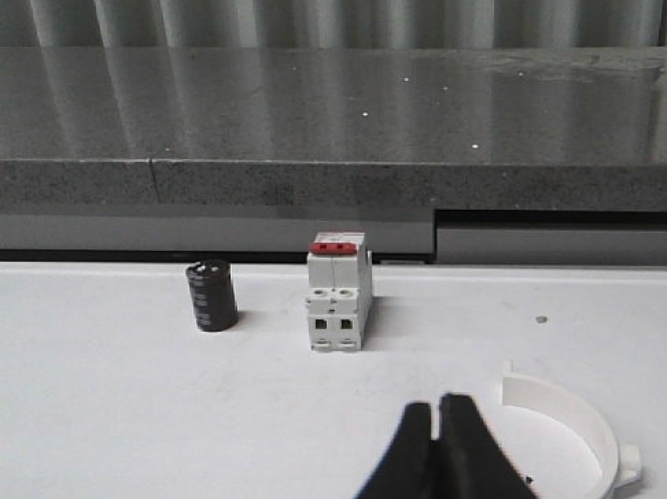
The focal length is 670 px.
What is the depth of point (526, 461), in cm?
37.6
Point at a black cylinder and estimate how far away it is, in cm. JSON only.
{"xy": [210, 295], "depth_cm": 48.4}
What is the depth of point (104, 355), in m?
0.474
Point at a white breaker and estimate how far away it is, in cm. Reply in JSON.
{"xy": [339, 300], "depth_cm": 46.0}
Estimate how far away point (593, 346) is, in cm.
47.9
